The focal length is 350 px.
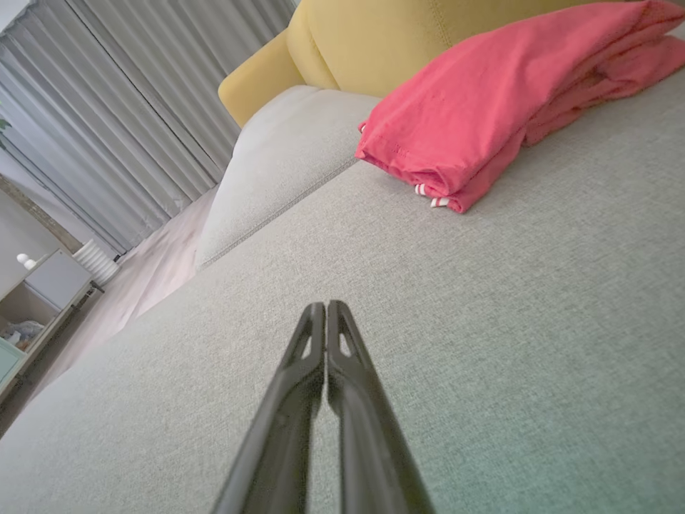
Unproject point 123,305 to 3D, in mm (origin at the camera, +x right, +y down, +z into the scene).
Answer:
(-1398, 310, 2148)

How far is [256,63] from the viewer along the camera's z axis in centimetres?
254.2

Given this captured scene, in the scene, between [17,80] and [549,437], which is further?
[17,80]

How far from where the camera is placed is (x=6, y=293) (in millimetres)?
2094

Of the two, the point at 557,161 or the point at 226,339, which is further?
the point at 226,339

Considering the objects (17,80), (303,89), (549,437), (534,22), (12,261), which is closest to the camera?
(549,437)

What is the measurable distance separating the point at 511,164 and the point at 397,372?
171mm

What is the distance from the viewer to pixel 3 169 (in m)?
3.026

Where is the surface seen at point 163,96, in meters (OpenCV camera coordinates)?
(-1.650, -1.486, 3.255)

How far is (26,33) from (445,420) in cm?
429.5

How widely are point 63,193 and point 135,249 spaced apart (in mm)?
885

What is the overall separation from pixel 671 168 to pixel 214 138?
3773mm

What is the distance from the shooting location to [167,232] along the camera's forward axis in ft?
10.367

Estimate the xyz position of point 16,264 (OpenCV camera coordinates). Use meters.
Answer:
(-2.530, 0.049, 2.536)

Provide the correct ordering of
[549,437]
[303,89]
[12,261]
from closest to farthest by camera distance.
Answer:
[549,437], [303,89], [12,261]

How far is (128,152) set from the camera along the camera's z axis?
339.0 cm

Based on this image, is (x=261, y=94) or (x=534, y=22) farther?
(x=261, y=94)

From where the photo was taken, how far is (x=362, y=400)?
0.068 metres

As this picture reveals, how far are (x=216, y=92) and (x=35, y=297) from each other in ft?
7.546

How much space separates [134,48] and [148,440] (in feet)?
12.520

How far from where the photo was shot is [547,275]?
0.180 meters

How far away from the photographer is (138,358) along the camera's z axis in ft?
1.165

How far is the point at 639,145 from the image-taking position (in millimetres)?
213
